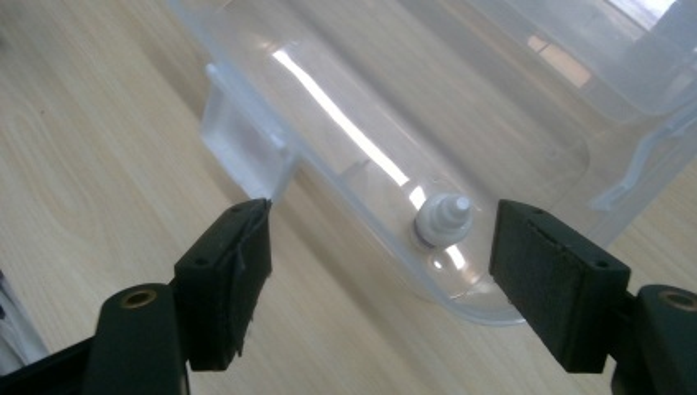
- closest between the spot at (467, 167) and the small white peg @ (441, 221): The small white peg @ (441, 221).
- extra depth of the spot at (669, 163) over the spot at (609, 311): 19.4 cm.
- range the small white peg @ (441, 221) to the spot at (609, 311): 13.6 cm.
- the spot at (45, 260) distance from viewpoint: 26.2 cm.
- measured depth of the spot at (22, 267): 26.2 cm.
- farthest of the spot at (367, 61) and the spot at (507, 354): The spot at (367, 61).
